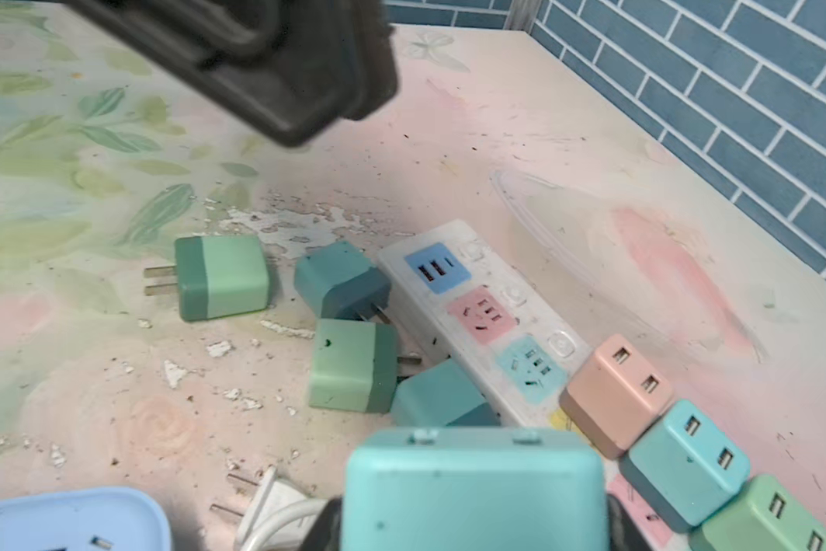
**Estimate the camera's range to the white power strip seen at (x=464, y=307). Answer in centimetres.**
~32.4 centimetres

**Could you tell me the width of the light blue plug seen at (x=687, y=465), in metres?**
~0.049 metres

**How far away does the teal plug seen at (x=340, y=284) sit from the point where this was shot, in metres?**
~0.312 metres

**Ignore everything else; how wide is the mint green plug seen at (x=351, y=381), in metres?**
~0.044 metres

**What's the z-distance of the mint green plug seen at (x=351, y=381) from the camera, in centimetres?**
~27.0 centimetres

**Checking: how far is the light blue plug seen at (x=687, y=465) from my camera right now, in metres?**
~0.241 metres

